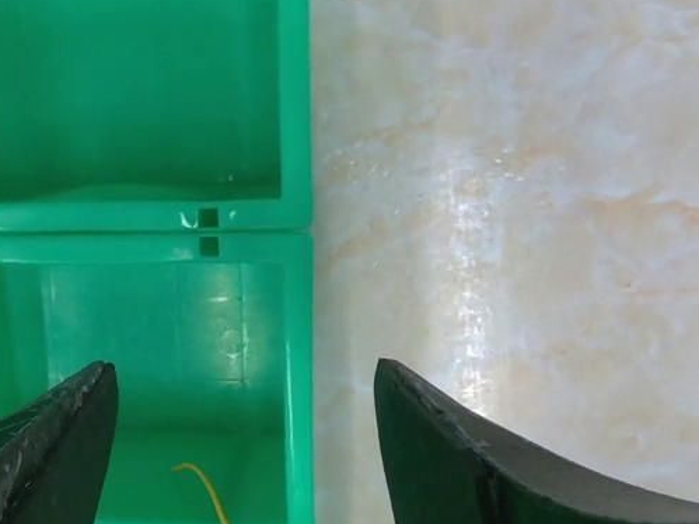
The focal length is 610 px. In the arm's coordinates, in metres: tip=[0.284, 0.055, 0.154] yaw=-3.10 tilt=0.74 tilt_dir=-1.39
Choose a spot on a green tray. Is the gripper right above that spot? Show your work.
Green tray: pixel (101, 65)
Spot straight below the gripper: (286, 288)
Error right in the picture: about -0.085 m
Error up in the picture: about 0.102 m
Picture right, in the arm's axes = (cos(yaw), sin(yaw)) = (cos(-3.10), sin(-3.10)) = (-0.999, -0.042)
Picture up, in the arm's axes = (-sin(yaw), cos(yaw)) = (0.042, -0.999)
Move = error right * picture right + error up * picture up = -0.085 * (-0.999, -0.042) + 0.102 * (0.042, -0.999) = (0.089, -0.098) m
Goal = tip + move = (0.284, 0.055) + (0.089, -0.098) = (0.373, -0.043) m
Length of the move = sqrt(0.089^2 + (-0.098)^2) = 0.132 m
Lined up (within 0.02 m)? 0.132 >= 0.02, so no
